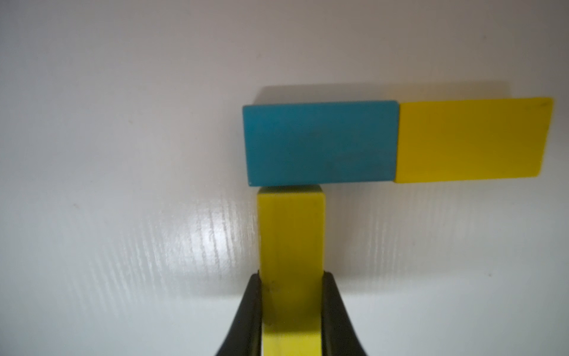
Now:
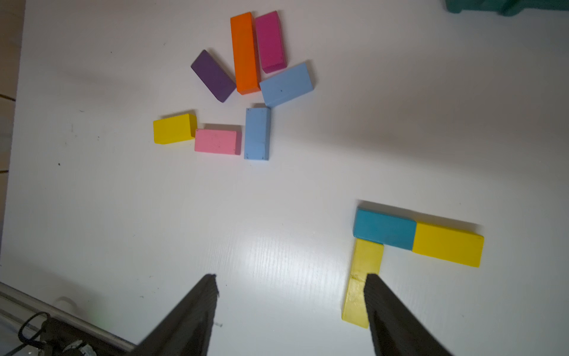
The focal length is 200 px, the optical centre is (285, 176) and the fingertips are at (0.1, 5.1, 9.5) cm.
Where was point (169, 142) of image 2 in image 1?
out of view
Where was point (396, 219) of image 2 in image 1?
[349, 111]
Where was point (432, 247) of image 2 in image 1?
[440, 158]
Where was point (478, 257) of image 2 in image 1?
[539, 150]
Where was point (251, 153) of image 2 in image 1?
out of view
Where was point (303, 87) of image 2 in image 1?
out of view
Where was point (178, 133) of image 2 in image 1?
out of view
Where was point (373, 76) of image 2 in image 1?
out of view
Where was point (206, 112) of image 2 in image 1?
out of view
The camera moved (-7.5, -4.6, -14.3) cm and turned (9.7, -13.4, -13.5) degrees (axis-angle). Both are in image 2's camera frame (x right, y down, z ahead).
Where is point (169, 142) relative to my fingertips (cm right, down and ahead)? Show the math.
In image 1: out of view, so can't triangulate
Depth by eye ≈ 27.6 cm
Right of the camera ≈ -16.1 cm
Down from the camera ≈ -4.4 cm
From the fingertips = (right, down, depth) - fingertips = (-16.1, -4.4, 27.6) - (0.1, 5.1, 9.5) = (-16.2, -9.5, 18.1) cm
Between the fingers? no
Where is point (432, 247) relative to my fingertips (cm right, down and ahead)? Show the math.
In image 1: (440, 158)
Lens distortion: small
Without the rotation = (440, 158) rotated by (-9.7, 13.4, 13.5) degrees = (533, 245)
Shift in x = 533 - 432 = 101 px
Pixels from centre = 533 - 285 = 248 px
Depth = (focal length * move right - pixels from centre * move ahead) / shift = (200 * (-7.5) - 248 * (-14.3)) / 101 = (-1500 - (-3546.4)) / 101 = 2046.4 / 101 = 20.3 cm
Right of the camera ≈ 14.9 cm
Down from the camera ≈ 6.8 cm
From the fingertips = (right, down, depth) - fingertips = (14.9, 6.8, 20.3) - (0.1, 5.1, 9.5) = (14.8, 1.7, 10.8) cm
Between the fingers? no
